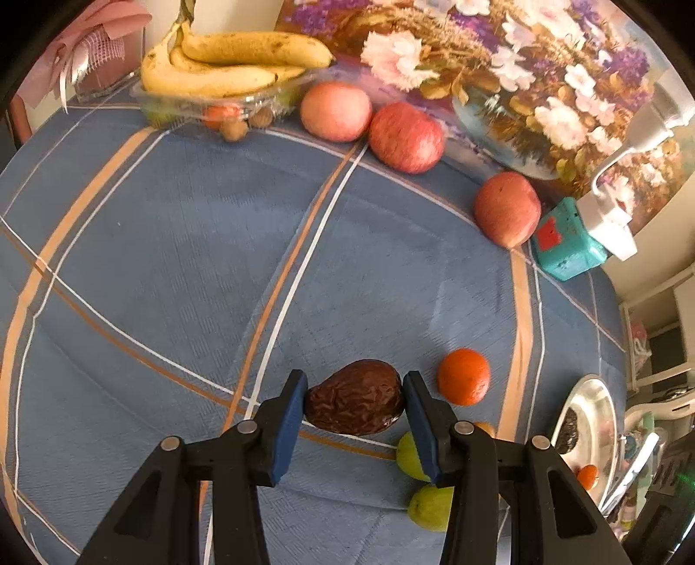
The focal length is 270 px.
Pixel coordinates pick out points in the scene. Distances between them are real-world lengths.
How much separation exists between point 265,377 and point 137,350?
87mm

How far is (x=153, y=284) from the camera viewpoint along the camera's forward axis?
141 millimetres

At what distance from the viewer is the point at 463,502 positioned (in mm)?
45

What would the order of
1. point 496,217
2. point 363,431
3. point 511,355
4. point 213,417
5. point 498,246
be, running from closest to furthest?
point 363,431
point 213,417
point 511,355
point 496,217
point 498,246

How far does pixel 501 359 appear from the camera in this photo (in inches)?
7.81

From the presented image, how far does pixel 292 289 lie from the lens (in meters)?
0.17

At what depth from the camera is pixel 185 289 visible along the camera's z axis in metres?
0.15

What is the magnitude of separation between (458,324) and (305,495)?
164 mm

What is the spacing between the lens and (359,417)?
101 millimetres

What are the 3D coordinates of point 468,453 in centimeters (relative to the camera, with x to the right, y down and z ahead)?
(3.3, 4.2, 6.2)

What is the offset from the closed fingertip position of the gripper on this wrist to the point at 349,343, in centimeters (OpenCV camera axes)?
(-0.1, -1.0, 3.8)

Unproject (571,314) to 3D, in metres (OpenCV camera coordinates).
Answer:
(0.293, 0.011, 0.266)

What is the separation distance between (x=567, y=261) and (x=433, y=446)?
12.14 inches

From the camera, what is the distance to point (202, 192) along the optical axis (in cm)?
17.2

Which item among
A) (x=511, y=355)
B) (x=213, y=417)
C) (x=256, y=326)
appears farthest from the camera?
(x=511, y=355)

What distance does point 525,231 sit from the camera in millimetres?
218

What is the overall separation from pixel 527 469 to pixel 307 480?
12.4 centimetres

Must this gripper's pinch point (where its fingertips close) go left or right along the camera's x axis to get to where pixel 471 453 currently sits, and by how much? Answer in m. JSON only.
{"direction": "right", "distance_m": 0.034}

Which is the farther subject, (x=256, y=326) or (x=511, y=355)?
(x=511, y=355)

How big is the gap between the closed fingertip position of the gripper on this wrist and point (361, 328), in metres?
0.05

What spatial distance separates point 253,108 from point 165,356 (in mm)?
195

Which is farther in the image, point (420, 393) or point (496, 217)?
point (496, 217)

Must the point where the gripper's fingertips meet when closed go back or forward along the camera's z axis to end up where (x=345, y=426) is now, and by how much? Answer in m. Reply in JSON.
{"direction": "back", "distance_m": 0.028}

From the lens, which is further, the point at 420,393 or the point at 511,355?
the point at 511,355

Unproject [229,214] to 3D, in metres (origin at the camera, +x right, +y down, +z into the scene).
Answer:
(-0.090, -0.067, 0.173)

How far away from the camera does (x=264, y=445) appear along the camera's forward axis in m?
0.07

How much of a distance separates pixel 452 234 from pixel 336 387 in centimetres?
18.9
